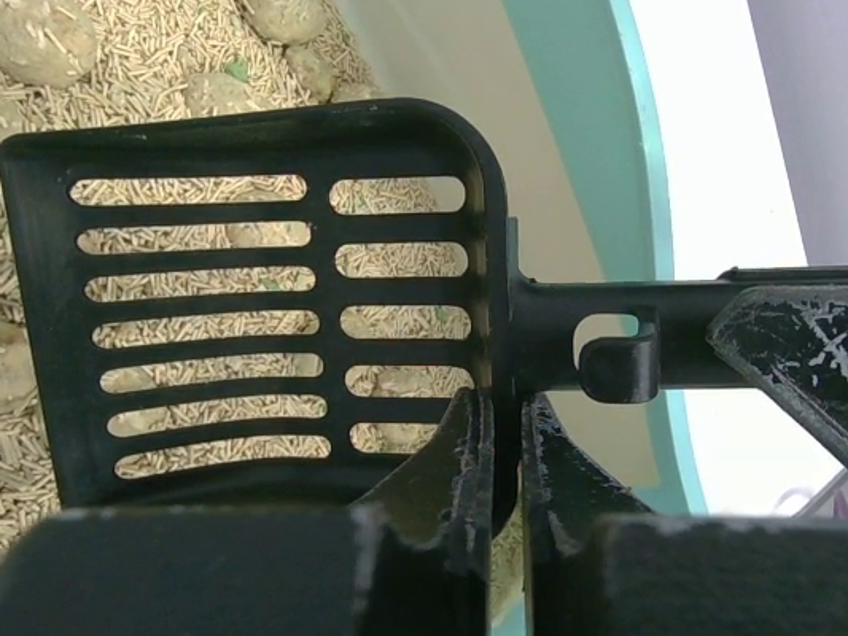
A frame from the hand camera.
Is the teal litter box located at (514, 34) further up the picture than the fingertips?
Yes.
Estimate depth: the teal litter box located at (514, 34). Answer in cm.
Approx. 26.2 cm.
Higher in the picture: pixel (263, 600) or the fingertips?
The fingertips.
